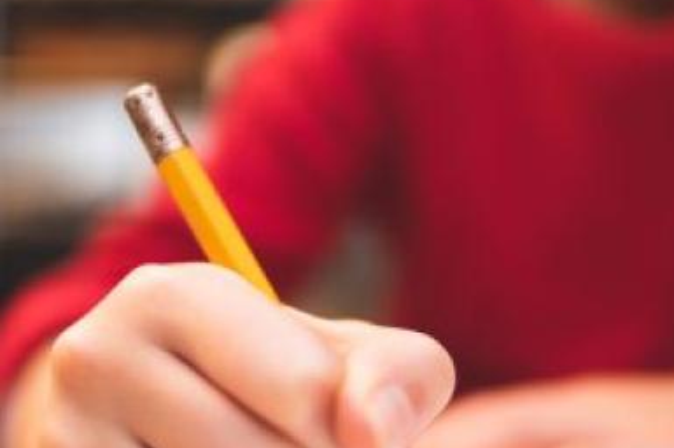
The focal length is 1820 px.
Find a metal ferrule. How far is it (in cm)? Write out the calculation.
Location: (154, 121)
Endpoints: (133, 88), (172, 153)
Size in the image = sqrt((172 - 133)^2 + (153 - 88)^2) = 76 px
True size ≈ 1.8 cm
Depth = focal length * true size / size in the image = 1820 * 1.8 / 76 = 43.1 cm
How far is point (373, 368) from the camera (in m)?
0.383
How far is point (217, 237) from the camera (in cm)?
42.7
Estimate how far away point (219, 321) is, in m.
0.391
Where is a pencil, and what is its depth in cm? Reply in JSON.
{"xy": [224, 247], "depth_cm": 42.6}
